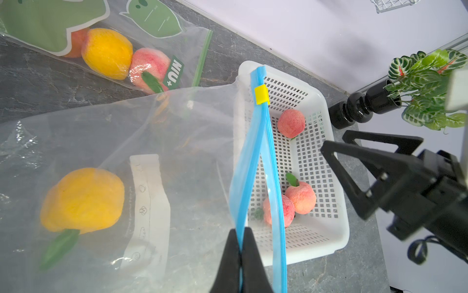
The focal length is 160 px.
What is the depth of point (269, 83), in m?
0.390
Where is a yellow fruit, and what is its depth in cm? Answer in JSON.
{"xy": [106, 49], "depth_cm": 25.4}
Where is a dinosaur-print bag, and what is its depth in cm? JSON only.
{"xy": [127, 40], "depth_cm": 27.8}
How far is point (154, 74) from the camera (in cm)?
28.3
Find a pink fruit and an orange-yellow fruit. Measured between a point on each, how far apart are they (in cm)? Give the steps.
Pink fruit: pixel (291, 121), depth ≈ 41.6 cm
Orange-yellow fruit: pixel (301, 193), depth ≈ 36.6 cm
Difference in the image plane ≈ 15.7 cm
Depth difference = 41.6 - 36.6 = 5.0 cm
Total distance = sqrt(difference in the image plane^2 + depth difference^2) = sqrt(15.7^2 + 5.0^2) = 16.5 cm
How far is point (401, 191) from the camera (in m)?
0.139
